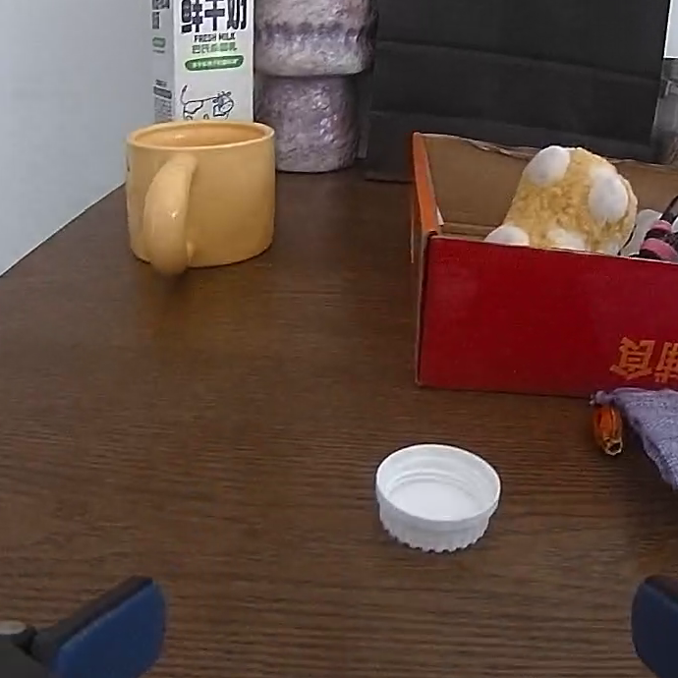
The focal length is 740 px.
Query: If the yellow mug were perfectly sharp in this shot, would any blur on the white cap @ <437, 497> come from it being in front of the focus or behind the focus?
Result: in front of the focus
Query: If the white cap @ <437, 497> were shoved straight toward the yellow mug, which way would it slide in the camera's view, right or left?
Result: left
Query: With equal real widths, which would appear wider in the image: the white cap @ <437, 497> or the yellow mug?
Result: the white cap
Query: If the image were flipped only top to bottom, which side of the yellow mug would the white cap @ <437, 497> be on, left or right?
Result: right
Query: In top-left-origin pixel coordinates, would checking whether the y of the yellow mug is below the y of the white cap @ <437, 497> numerically return true?
Result: yes
Query: A person stands in front of the camera, facing it. Which of their hands, left or right, is farther from the milk carton @ <203, 20>?
Result: left
